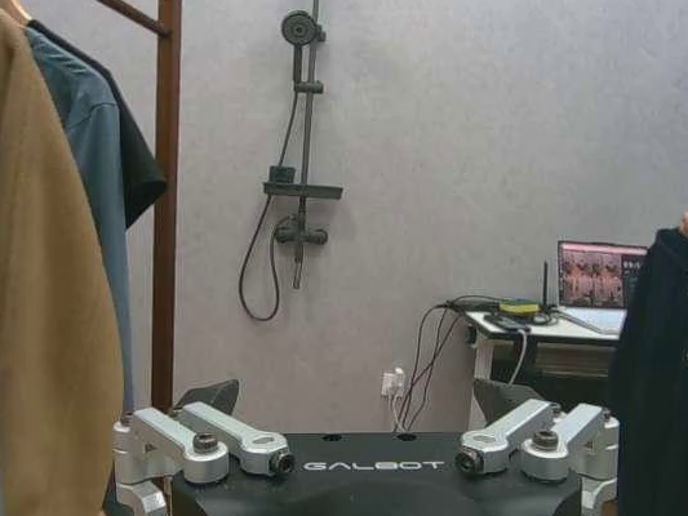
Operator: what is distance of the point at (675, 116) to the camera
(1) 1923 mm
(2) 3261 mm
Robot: (1) 1923 mm
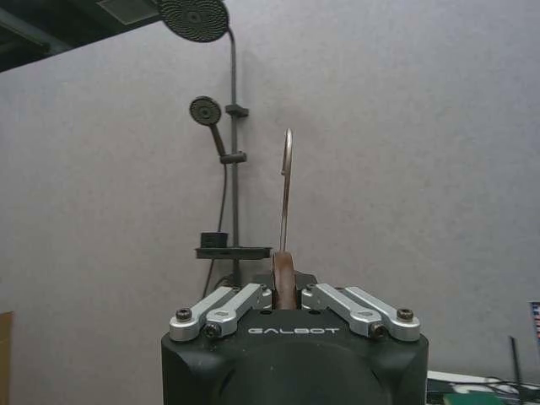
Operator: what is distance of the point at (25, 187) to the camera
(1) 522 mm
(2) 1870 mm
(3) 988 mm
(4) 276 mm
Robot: (2) 1870 mm
